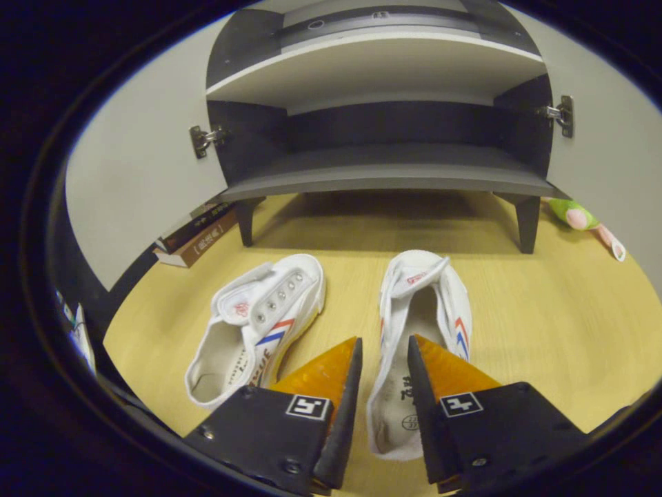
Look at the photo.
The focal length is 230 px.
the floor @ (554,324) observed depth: 15.9 centimeters
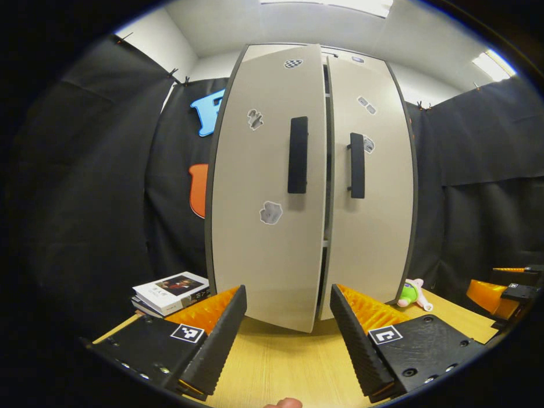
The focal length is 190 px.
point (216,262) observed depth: 38.4 centimeters
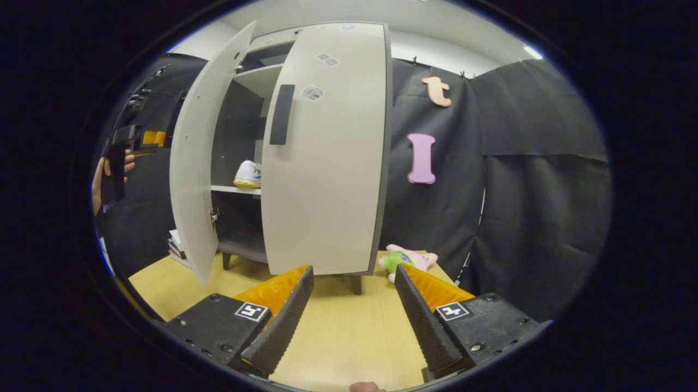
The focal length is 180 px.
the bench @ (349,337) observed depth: 35.6 centimeters
